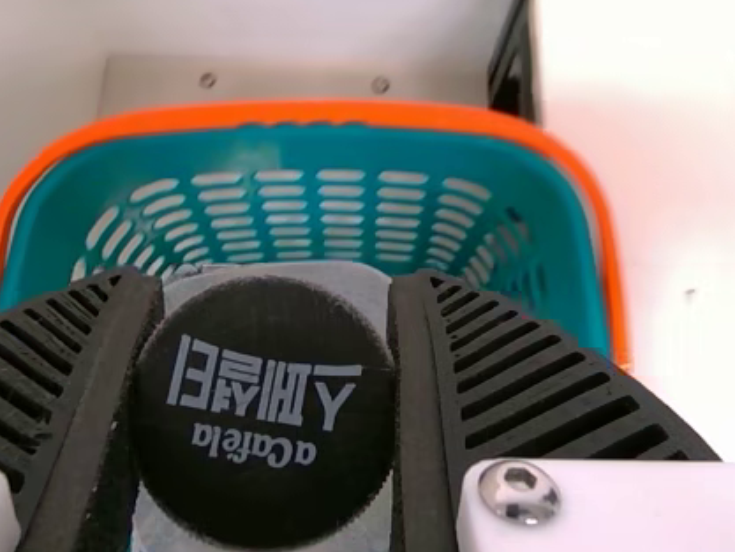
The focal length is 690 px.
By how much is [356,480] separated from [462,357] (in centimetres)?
2.3

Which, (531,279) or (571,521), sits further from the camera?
(531,279)

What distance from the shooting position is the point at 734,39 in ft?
1.295

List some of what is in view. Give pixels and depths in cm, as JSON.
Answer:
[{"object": "black cap", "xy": [261, 410], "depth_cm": 9.7}]

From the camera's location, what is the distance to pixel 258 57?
0.536 metres

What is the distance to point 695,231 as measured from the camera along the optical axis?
1.205 ft

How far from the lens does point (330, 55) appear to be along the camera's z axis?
1.743 feet

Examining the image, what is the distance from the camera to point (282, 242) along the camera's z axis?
1.495ft

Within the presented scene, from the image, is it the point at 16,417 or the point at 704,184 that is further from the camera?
the point at 704,184

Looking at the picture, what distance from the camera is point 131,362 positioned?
0.097m

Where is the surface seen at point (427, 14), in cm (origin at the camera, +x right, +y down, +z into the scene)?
(4.3, -18.7, 48.2)

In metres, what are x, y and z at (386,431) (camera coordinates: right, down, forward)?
(0.003, 0.022, 0.100)

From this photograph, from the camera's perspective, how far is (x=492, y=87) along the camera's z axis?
1.694ft

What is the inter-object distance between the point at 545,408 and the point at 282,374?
1.40 inches

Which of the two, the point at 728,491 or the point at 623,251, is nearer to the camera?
the point at 728,491

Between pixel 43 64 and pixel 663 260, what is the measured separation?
41.1 cm

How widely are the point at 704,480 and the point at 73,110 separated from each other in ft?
1.683

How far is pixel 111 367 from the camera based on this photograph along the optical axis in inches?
3.71
